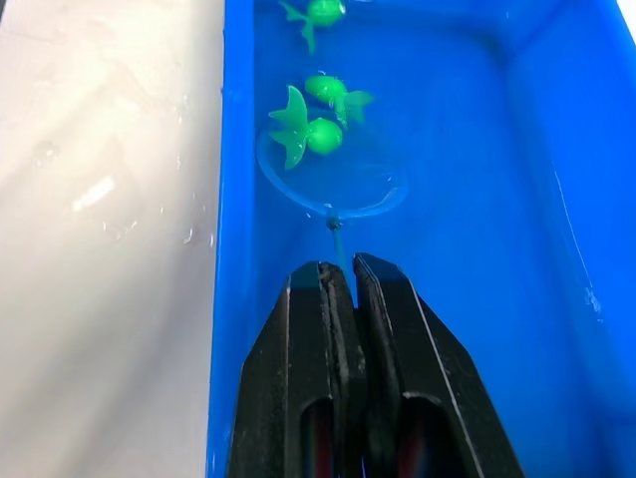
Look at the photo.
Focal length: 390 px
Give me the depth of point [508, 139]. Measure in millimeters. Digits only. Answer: 221
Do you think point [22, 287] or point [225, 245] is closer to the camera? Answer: point [225, 245]
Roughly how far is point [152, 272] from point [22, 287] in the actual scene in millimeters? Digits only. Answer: 50
